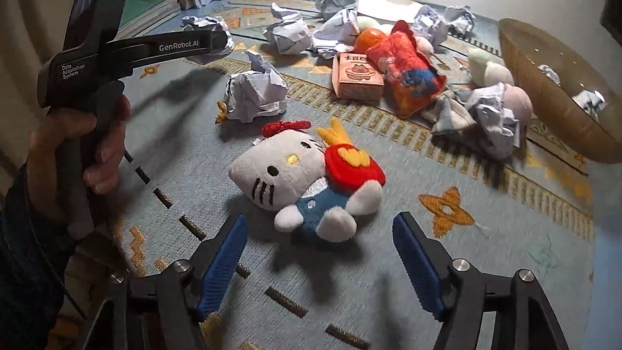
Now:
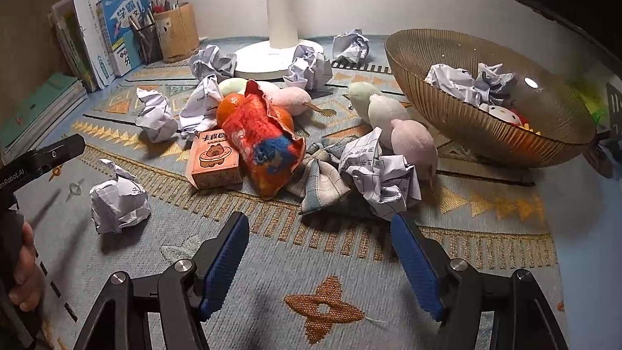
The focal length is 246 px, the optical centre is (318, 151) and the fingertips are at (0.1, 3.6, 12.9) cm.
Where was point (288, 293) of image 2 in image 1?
[421, 192]
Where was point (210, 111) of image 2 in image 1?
[348, 37]
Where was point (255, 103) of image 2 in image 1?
[405, 39]
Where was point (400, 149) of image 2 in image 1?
[510, 105]
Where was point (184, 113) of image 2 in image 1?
[318, 34]
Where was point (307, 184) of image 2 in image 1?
[441, 111]
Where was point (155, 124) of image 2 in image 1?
[294, 36]
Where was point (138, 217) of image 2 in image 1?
[279, 109]
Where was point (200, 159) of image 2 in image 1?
[346, 73]
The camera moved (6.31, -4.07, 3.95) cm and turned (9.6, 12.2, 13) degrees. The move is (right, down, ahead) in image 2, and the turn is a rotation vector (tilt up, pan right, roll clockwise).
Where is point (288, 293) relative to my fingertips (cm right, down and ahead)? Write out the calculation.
In image 1: (421, 192)
Lens distortion: too large to triangulate
Depth by eye ≈ 12.7 cm
Right of the camera ≈ -1.8 cm
Down from the camera ≈ 8.4 cm
From the fingertips = (right, down, depth) - fingertips = (-1.8, 8.4, 12.7) - (0.1, 3.6, 12.9) = (-1.9, 4.8, -0.2) cm
If I closed now, would that point be between the fingertips? no
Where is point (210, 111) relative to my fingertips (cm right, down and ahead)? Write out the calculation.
In image 1: (348, 37)
Lens distortion: too large to triangulate
Depth by eye ≈ 23.6 cm
Right of the camera ≈ -11.3 cm
Down from the camera ≈ -4.2 cm
From the fingertips = (right, down, depth) - fingertips = (-11.3, -4.2, 23.6) - (0.1, 3.6, 12.9) = (-11.4, -7.8, 10.7) cm
If I closed now, would that point be between the fingertips? no
